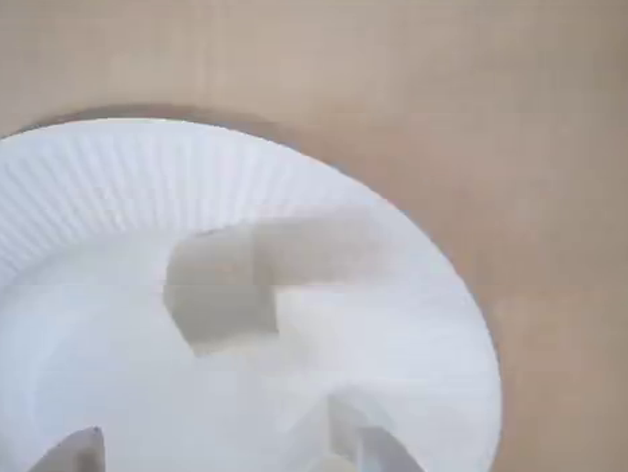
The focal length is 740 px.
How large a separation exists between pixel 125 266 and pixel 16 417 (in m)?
0.065

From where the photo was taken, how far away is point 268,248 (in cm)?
15.7

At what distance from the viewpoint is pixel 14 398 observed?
0.187 m

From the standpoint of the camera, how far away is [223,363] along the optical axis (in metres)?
0.180

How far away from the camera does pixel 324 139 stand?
0.498 feet

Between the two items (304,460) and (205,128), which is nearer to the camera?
(205,128)

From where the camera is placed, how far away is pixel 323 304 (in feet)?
0.546

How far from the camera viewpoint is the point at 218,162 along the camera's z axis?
0.465 ft

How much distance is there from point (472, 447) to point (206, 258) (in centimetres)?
8.3

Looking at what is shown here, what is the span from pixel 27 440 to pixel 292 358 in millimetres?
85

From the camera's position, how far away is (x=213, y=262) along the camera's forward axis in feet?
0.504

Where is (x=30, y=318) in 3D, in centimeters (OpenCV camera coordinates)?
(-7.3, 2.1, 17.5)

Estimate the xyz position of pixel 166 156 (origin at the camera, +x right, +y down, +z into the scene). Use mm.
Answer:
(-29, -15, 141)

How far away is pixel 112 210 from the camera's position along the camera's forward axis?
0.153 meters

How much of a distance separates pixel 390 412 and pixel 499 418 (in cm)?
2.8

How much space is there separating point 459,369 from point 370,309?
2.6 centimetres

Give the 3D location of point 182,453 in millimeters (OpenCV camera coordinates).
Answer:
(-37, 60, 194)

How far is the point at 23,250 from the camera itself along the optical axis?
0.160 metres

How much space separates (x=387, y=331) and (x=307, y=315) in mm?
19
